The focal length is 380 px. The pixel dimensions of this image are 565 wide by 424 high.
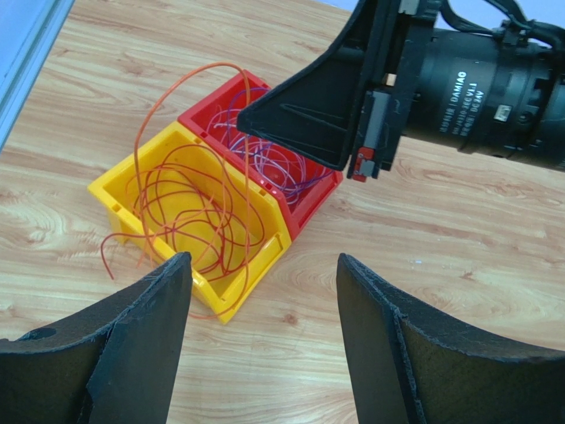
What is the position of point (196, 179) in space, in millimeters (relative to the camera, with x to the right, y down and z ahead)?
(-101, -38, 446)

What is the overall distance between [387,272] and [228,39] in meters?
0.425

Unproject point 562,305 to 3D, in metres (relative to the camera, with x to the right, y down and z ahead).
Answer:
(0.395, 0.133, 0.551)

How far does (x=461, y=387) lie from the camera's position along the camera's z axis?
56 mm

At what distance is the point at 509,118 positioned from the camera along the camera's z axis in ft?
0.597

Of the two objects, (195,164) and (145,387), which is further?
(195,164)

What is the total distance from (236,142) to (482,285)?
38.3 cm

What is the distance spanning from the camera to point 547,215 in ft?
2.066

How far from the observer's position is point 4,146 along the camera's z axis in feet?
1.368

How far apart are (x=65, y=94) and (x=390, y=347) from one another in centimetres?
51.8

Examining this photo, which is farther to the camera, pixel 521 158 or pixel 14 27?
pixel 14 27

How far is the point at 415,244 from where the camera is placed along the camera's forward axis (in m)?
0.523

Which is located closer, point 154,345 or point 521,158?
point 154,345

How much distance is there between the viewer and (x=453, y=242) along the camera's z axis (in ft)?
1.791

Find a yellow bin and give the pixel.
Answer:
(116, 205)

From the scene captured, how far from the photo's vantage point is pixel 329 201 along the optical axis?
0.515 meters

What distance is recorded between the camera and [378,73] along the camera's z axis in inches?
7.60

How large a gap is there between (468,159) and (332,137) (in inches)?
19.25
